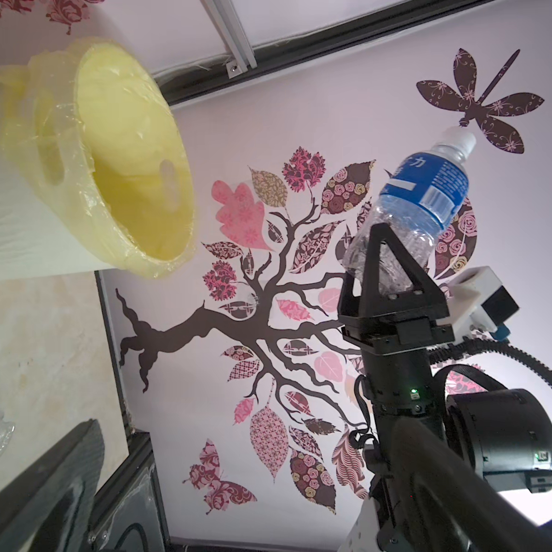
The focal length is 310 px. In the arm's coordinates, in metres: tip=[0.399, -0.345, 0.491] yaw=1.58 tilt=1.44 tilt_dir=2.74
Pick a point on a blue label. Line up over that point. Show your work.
Blue label: at (428, 181)
Where the gripper would land: left of the picture
Error right in the picture: about 0.113 m
Error up in the picture: about 0.201 m
Picture right, in the arm's axes = (cos(yaw), sin(yaw)) = (cos(1.58), sin(1.58)) = (-0.009, 1.000)
Picture up, in the arm's axes = (-sin(yaw), cos(yaw)) = (-1.000, -0.009)
Move = error right * picture right + error up * picture up = 0.113 * (-0.009, 1.000) + 0.201 * (-1.000, -0.009) = (-0.202, 0.111) m
Target = tip + move = (0.399, -0.345) + (-0.202, 0.111) = (0.197, -0.234) m
Length of the move = sqrt((-0.202)^2 + 0.111^2) = 0.230 m
Lined up before moving (within 0.02 m)? 0.230 >= 0.02, so no
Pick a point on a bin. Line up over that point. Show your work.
Bin: at (48, 185)
Where the gripper would land: left of the picture
Error right in the picture: about 0.024 m
Error up in the picture: about 0.231 m
Picture right, in the arm's axes = (cos(yaw), sin(yaw)) = (cos(1.58), sin(1.58)) = (-0.009, 1.000)
Picture up, in the arm's axes = (-sin(yaw), cos(yaw)) = (-1.000, -0.009)
Move = error right * picture right + error up * picture up = 0.024 * (-0.009, 1.000) + 0.231 * (-1.000, -0.009) = (-0.231, 0.022) m
Target = tip + move = (0.399, -0.345) + (-0.231, 0.022) = (0.168, -0.323) m
Length of the move = sqrt((-0.231)^2 + 0.022^2) = 0.232 m
Lined up before moving (within 0.02 m)? 0.232 >= 0.02, so no
